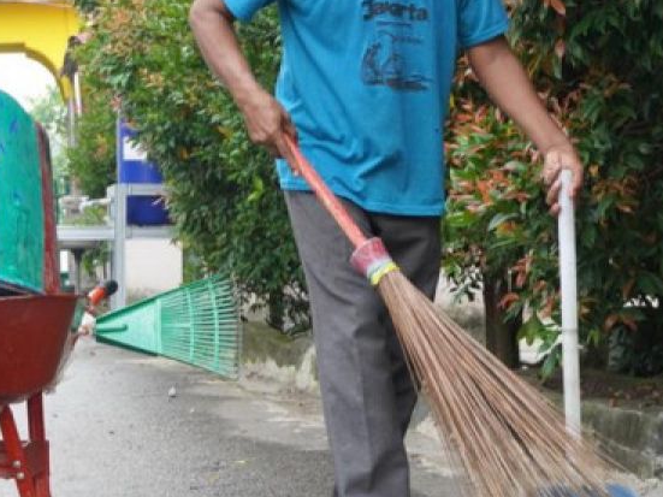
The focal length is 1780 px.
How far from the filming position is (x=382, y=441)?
4851 millimetres

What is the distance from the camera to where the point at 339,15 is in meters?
4.85

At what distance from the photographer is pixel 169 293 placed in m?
9.43

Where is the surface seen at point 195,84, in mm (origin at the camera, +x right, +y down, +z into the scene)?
(-714, -863, 9473)

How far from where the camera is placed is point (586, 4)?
5686 millimetres

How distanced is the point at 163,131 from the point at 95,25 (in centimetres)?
168

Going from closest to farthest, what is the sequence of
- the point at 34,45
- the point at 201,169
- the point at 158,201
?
1. the point at 201,169
2. the point at 158,201
3. the point at 34,45

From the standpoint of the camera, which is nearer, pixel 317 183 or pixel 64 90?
pixel 317 183

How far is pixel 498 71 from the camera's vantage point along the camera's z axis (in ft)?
16.7

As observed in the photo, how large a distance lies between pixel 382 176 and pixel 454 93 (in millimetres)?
1591

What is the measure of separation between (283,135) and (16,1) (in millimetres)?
15946

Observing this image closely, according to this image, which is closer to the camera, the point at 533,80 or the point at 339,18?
the point at 339,18

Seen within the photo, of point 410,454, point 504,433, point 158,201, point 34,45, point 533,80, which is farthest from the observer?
point 34,45

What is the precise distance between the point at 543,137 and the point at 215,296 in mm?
5693

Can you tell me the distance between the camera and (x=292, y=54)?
497cm

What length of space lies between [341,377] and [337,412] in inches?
3.9

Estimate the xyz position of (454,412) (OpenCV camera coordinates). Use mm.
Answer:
(313, 418, 4541)

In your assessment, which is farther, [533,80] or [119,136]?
[119,136]

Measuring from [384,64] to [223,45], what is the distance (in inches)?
17.3

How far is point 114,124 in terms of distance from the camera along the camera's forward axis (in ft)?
56.8

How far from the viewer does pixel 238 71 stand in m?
4.73

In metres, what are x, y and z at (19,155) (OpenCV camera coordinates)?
(-0.95, -0.29, 5.57)

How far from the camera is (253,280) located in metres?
10.3
